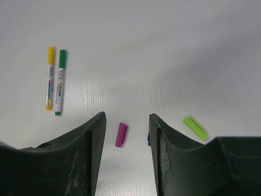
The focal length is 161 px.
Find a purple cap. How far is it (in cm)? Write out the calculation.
Pixel: (121, 134)
Edges: (119, 147), (124, 123)
Apparent size = sqrt((124 - 119)^2 + (147 - 123)^2) = 25 px
Actual size: about 4.1 cm
Depth = focal length * actual size / apparent size = 161 * 4.1 / 25 = 26.4 cm
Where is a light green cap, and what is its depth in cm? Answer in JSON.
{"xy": [195, 127], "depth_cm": 24.5}
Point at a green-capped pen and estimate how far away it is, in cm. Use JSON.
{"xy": [60, 81], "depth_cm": 33.4}
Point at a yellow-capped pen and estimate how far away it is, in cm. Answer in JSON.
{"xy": [49, 77], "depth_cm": 34.3}
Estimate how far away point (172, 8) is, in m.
0.300
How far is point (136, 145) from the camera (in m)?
0.271
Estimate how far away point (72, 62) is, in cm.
34.1
